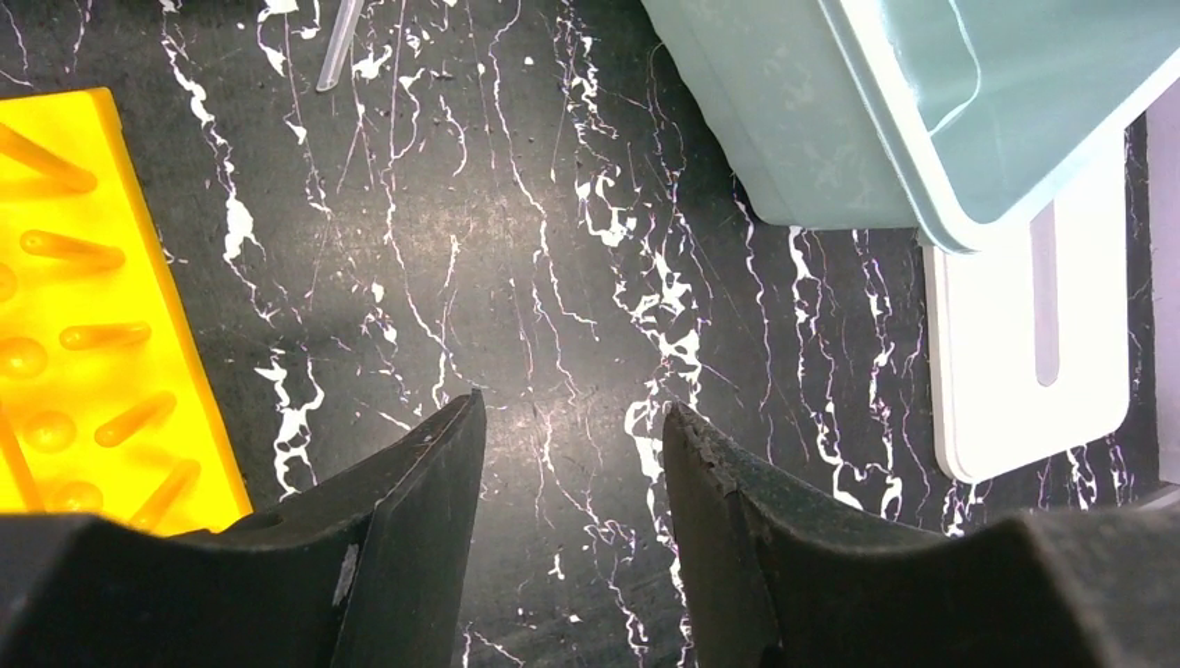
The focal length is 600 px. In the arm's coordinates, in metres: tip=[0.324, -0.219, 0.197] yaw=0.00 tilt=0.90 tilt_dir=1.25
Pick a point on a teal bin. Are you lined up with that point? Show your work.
Teal bin: pixel (903, 112)
Where the gripper would land if lowered vertically: (445, 361)
Error right in the picture: about 0.149 m
Error up in the picture: about 0.102 m
Picture right, in the arm's axes = (cos(yaw), sin(yaw)) = (cos(0.00), sin(0.00)) = (1.000, 0.000)
Picture up, in the arm's axes = (-sin(yaw), cos(yaw)) = (0.000, 1.000)
Move = error right * picture right + error up * picture up = 0.149 * (1.000, 0.000) + 0.102 * (0.000, 1.000) = (0.149, 0.102) m
New position = tip + move = (0.324, -0.219) + (0.149, 0.102) = (0.473, -0.117) m
Length of the move = sqrt(0.149^2 + 0.102^2) = 0.181 m
Lined up (within 0.02 m)? 0.181 >= 0.02, so no
